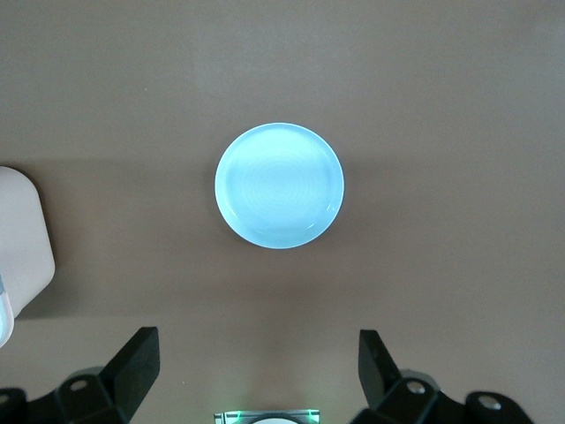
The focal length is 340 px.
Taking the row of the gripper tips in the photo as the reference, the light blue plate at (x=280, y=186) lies above it.
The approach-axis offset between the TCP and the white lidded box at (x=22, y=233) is 11.1 inches.
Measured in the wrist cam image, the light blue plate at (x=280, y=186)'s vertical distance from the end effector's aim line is 2.3 inches up.
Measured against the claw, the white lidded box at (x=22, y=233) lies left.
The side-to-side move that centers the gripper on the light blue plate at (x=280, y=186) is 0.3 inches to the right.
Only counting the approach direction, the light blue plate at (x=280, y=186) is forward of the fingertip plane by 13.6 inches.
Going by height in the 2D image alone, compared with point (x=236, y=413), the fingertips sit higher.
